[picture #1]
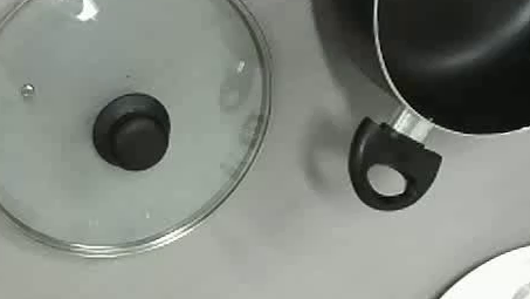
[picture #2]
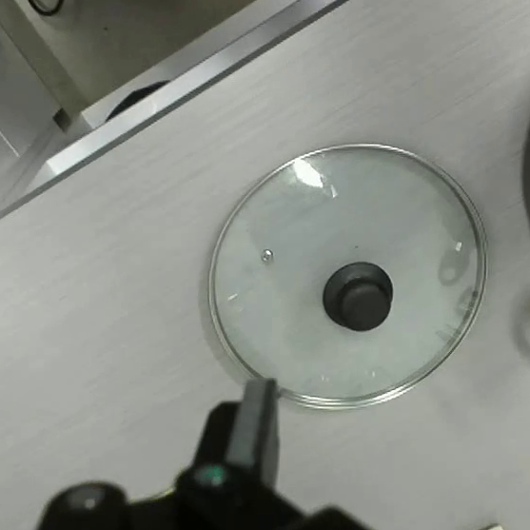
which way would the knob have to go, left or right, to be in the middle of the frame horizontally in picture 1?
right
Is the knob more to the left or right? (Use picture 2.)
right
